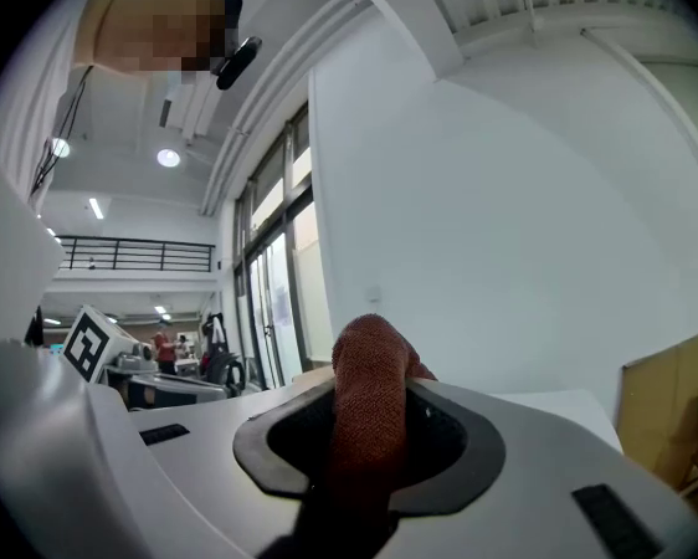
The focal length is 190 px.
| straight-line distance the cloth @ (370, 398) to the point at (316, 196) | 148.1 cm |
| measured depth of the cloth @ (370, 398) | 7.4 cm |
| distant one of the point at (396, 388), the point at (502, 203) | the point at (502, 203) |
